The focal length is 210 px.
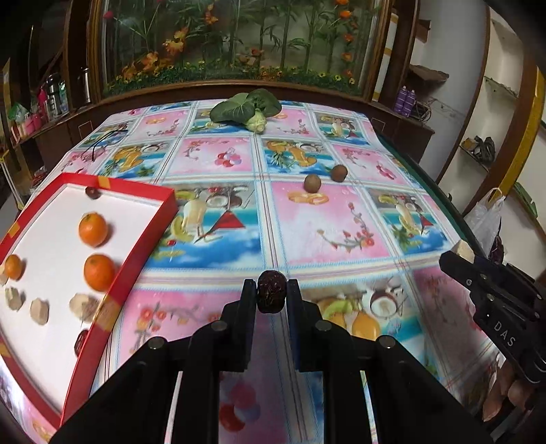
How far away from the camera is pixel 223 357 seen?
6.6 cm

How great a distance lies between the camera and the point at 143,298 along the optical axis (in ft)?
0.478

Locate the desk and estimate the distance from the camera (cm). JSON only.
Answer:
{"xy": [341, 232], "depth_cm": 22.3}

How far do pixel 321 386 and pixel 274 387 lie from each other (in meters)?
0.033

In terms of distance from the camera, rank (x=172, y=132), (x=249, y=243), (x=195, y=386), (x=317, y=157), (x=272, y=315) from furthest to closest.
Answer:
(x=172, y=132) > (x=317, y=157) > (x=249, y=243) > (x=272, y=315) > (x=195, y=386)

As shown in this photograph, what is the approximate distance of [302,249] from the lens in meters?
0.201

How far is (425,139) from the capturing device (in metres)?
1.144

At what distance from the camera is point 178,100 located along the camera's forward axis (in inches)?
37.76

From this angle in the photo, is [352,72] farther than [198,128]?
Yes

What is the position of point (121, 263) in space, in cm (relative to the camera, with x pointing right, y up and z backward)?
(-13.8, -3.0, -15.8)

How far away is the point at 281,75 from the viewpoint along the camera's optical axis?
999 millimetres

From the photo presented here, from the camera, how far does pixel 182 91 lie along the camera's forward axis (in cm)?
92.0

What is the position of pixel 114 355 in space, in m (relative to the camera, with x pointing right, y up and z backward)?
(-0.120, -0.095, -0.107)

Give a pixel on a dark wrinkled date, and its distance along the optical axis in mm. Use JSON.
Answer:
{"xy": [270, 291], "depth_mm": 115}

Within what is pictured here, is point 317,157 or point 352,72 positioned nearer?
point 317,157

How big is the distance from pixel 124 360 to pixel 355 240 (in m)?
0.246

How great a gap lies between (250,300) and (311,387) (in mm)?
87

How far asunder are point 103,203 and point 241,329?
25.2 centimetres

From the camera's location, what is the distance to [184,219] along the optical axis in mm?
209
